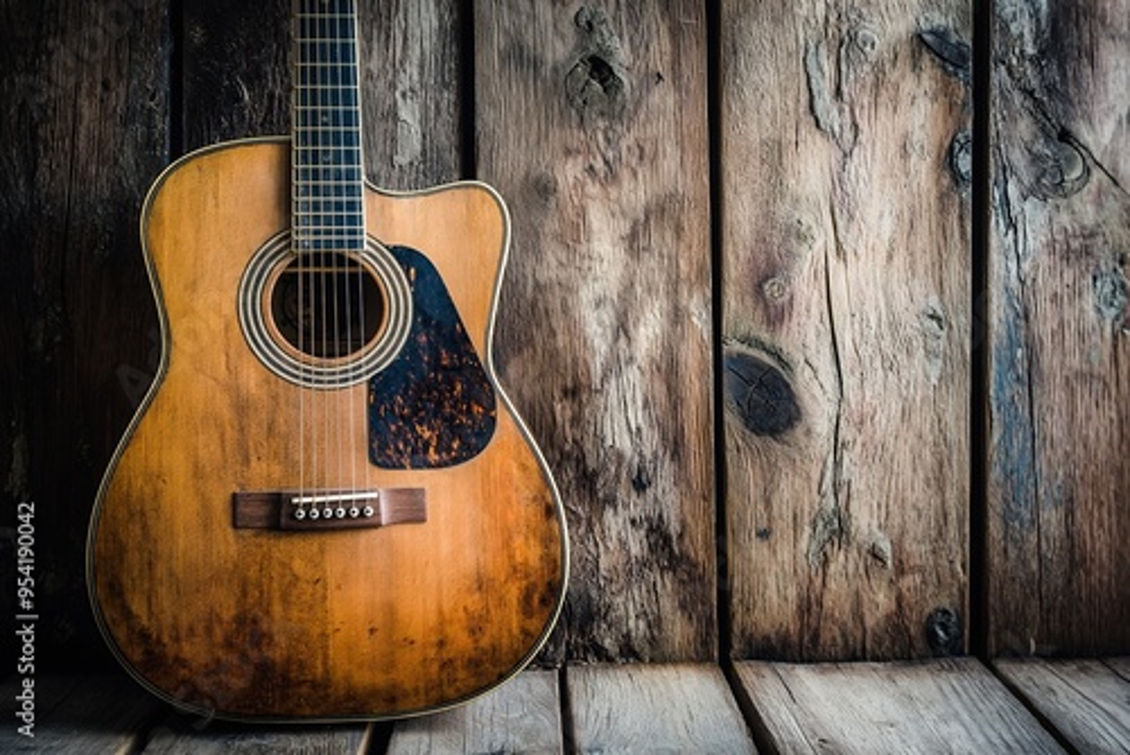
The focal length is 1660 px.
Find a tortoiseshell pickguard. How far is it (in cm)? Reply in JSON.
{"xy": [430, 383], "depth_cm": 142.9}
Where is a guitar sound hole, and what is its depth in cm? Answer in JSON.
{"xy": [328, 306], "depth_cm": 150.0}
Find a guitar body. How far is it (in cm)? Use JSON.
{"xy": [292, 435], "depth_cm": 141.0}
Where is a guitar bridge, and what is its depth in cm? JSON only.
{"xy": [328, 509], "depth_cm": 140.3}
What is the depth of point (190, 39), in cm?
156.8
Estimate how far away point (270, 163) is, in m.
1.429
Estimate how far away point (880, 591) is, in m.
1.605
